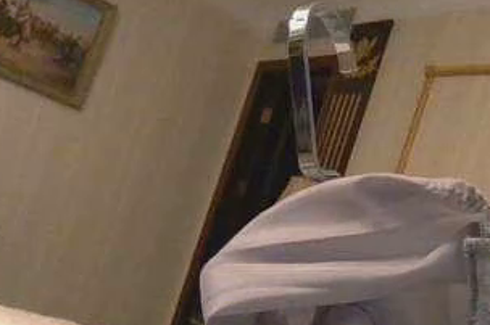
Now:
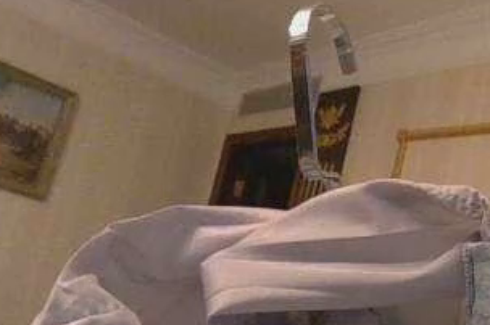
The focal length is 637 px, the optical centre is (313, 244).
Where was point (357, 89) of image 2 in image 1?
[390, 22]
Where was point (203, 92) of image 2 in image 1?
[238, 16]
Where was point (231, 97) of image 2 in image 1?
[265, 23]
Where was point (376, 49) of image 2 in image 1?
out of view
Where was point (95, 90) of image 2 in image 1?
[134, 5]
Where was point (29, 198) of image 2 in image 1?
[66, 105]
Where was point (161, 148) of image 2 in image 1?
[194, 69]
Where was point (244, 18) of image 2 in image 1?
out of view
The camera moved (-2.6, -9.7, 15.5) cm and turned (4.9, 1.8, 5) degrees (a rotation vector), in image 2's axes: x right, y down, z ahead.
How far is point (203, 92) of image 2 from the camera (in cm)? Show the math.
In image 1: (238, 16)
Lens distortion: small
Corrected for the turn = (238, 16) rotated by (-4.9, -1.8, -5) degrees = (203, 83)
Shift in y = 83 - 92 = -9 px, too small to triangulate
Depth ~ 400.5 cm
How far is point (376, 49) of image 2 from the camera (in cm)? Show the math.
In image 1: out of view, so can't triangulate
Depth ~ 316.6 cm
